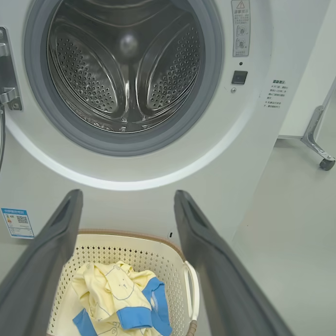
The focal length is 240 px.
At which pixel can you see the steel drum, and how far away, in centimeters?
(123,64), 66.4 centimeters

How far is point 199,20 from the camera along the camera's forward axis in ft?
1.15

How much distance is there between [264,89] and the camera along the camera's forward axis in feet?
1.35

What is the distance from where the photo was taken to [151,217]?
563 millimetres

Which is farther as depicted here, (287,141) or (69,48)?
(287,141)

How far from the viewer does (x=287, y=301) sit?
0.61 metres

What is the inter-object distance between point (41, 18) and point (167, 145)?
30.0cm

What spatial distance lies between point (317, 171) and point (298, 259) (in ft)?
1.81

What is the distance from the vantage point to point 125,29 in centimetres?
62.2

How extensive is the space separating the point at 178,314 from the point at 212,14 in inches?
19.87

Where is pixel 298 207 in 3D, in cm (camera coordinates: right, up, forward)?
(43.6, -13.5, 90.5)

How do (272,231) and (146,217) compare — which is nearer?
(146,217)

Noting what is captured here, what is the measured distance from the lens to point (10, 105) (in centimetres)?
39.3

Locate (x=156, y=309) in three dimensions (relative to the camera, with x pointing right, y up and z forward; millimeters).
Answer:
(-23, -271, 473)

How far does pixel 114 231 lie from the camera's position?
51.7 cm

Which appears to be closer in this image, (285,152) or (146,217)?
(146,217)

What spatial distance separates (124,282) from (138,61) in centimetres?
56.4

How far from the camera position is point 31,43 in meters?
0.34
